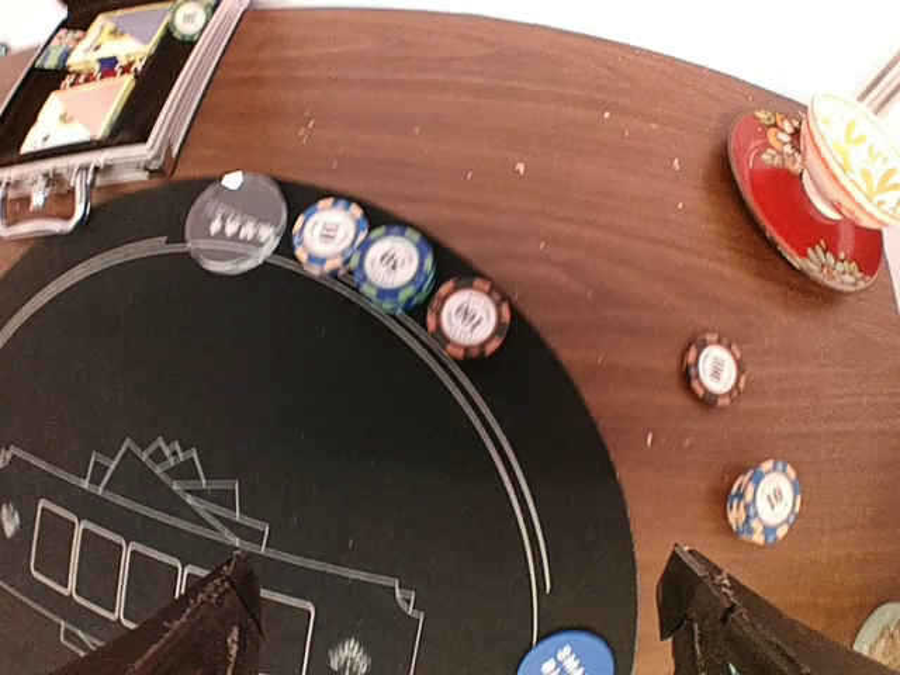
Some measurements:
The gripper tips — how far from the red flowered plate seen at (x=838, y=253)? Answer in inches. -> About 13.8 inches
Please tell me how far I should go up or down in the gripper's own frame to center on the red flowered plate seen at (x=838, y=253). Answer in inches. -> Up 1.3 inches
